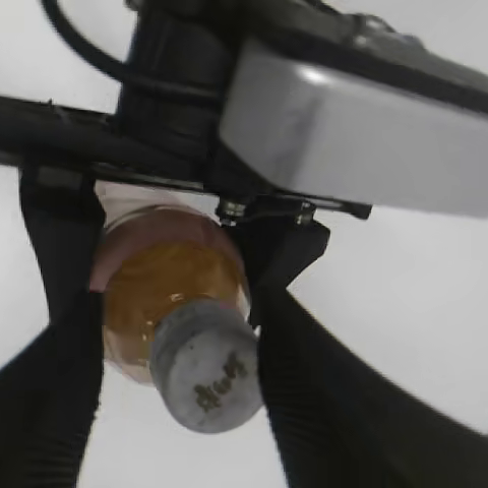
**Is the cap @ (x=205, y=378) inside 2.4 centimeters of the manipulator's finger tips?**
Yes

